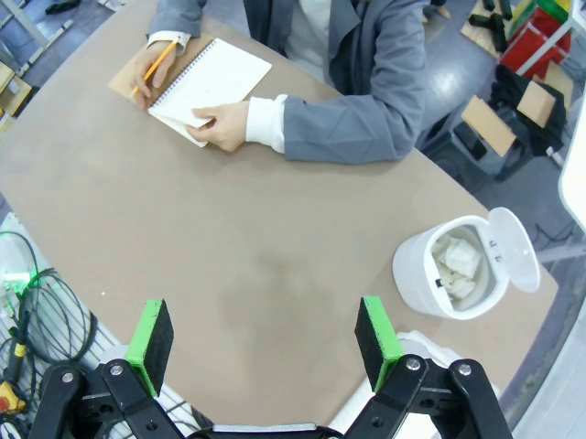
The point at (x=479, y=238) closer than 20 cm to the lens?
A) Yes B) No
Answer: B)
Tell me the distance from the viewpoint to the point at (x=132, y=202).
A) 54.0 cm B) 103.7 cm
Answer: A)
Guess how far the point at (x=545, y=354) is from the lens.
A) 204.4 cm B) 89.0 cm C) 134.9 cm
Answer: C)
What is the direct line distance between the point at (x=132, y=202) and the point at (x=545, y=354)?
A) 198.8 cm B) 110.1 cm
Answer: A)
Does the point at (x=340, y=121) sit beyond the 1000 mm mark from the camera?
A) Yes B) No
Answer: B)
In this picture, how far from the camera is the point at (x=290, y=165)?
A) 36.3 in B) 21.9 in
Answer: B)
